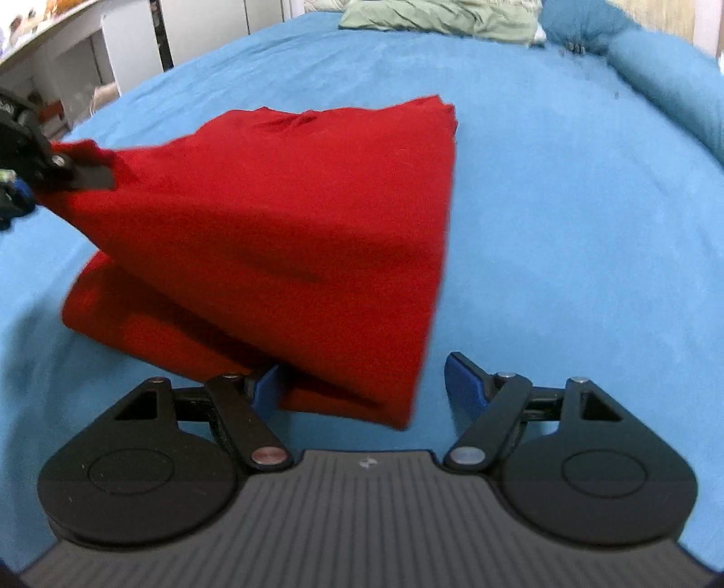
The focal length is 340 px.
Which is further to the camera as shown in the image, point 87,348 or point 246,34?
point 246,34

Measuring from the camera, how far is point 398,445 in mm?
130

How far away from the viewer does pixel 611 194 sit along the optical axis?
25.2 centimetres

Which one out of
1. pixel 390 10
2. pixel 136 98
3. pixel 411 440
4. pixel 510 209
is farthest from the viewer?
pixel 390 10

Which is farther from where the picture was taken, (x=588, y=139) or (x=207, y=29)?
(x=207, y=29)

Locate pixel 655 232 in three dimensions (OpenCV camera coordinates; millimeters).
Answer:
(256, -49, 216)

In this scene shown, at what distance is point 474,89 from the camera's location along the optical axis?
1.421 feet

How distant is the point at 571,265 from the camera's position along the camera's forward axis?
0.192m

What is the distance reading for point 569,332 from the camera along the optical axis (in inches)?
6.32

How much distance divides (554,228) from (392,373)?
0.165m

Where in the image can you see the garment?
(294, 235)

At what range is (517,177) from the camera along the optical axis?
0.259 meters

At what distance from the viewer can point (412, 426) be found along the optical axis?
135 mm

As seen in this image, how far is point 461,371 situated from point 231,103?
484mm

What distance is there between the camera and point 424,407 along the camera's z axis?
5.55 inches

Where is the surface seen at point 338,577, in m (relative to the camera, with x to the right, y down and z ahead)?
(-0.004, 0.039, 0.033)

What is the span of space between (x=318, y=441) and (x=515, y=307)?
122mm

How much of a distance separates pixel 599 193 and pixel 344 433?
294 mm
